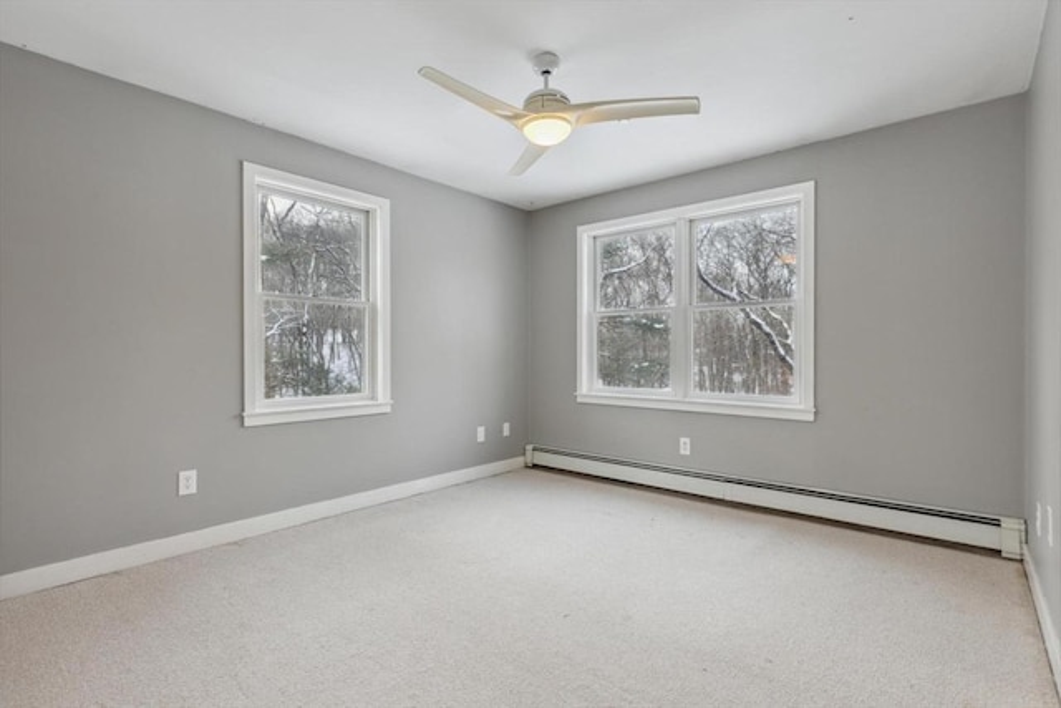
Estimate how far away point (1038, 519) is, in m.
2.422
